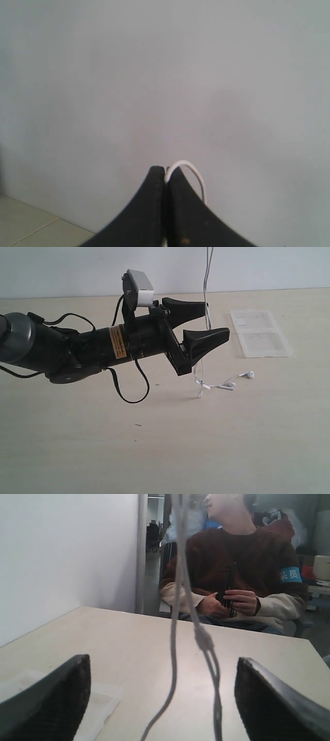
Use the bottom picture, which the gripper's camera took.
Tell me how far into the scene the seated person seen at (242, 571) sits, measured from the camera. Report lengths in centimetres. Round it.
105
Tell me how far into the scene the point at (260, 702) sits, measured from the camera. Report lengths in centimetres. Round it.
9
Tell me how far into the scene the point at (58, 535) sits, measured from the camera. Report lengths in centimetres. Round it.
67
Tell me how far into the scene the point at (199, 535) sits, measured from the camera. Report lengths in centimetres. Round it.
112
